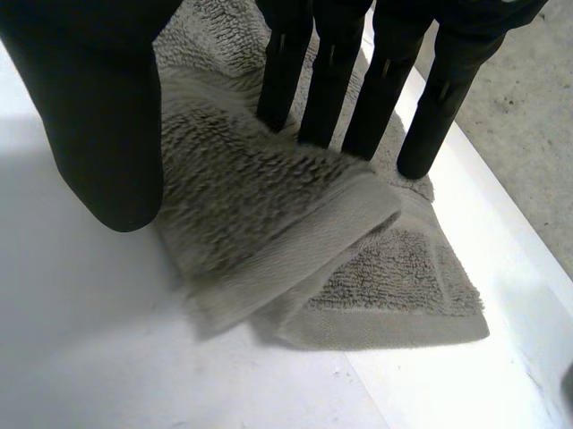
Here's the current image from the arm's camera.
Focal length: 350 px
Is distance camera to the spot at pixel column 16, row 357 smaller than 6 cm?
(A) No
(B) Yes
A
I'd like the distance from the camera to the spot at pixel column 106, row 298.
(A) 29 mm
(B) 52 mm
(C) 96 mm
C
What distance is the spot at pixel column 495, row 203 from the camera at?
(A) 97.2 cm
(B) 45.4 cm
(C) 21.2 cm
B
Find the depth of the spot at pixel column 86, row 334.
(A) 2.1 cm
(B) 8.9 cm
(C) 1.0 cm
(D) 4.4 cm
B
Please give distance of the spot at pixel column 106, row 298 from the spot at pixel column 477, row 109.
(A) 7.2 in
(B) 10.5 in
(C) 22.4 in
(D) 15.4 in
C
